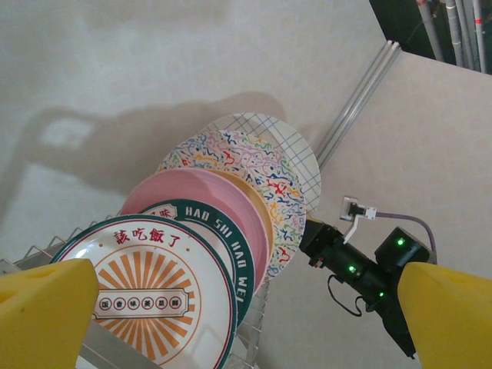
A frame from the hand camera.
> Imagine wiping the image blank with a sideways stroke beginning at the left border. Does the medallion plate seen at (146, 292) vanish ahead of the centre point?
yes
> For a grab at the centre of this view, which way would the grab be too far relative to the medallion plate seen at (146, 292), right or left?
right
